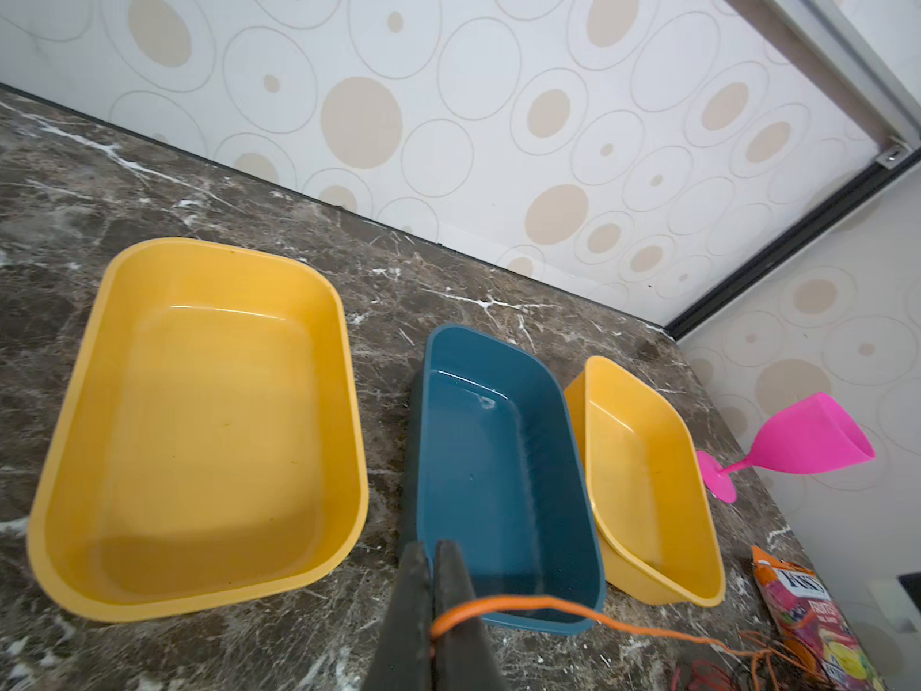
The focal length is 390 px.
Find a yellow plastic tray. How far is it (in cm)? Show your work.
Position in the image: (201, 497)
Endpoints: (178, 613), (251, 251)
Size in pixels = sqrt((251 - 178)^2 + (613 - 251)^2) = 369 px
True size ≈ 24.2 cm
Distance from the camera = focal length * true size / size in pixels = 390 * 24.2 / 369 = 25.6 cm
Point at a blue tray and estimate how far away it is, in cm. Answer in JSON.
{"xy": [493, 481], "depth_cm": 38.0}
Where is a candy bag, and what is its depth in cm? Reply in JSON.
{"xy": [819, 639], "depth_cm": 42.3}
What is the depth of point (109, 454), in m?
0.250
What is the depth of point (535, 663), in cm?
30.2
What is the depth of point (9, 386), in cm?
25.3
